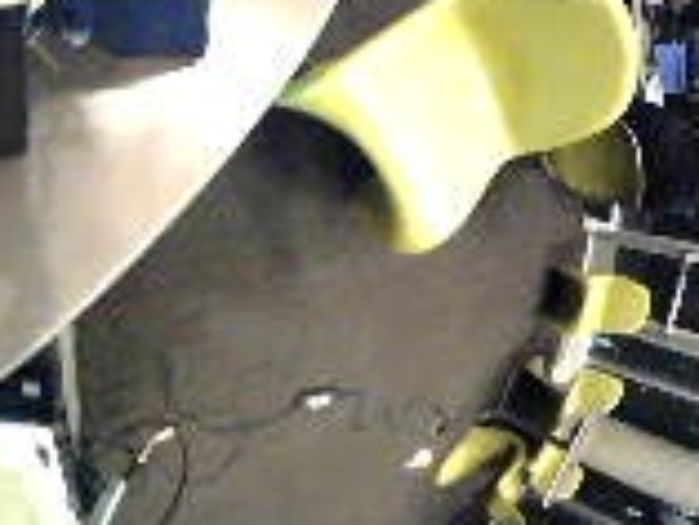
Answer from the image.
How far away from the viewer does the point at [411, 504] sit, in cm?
I'd estimate 204.8 centimeters.
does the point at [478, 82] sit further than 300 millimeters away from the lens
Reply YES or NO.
YES
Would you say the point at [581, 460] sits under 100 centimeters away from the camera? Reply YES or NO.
NO
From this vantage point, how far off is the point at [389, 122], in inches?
Around 24.5 inches.
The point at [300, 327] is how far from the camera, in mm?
It's roughly 1180 millimeters from the lens.
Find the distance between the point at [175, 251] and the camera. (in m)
Around 0.880 meters.
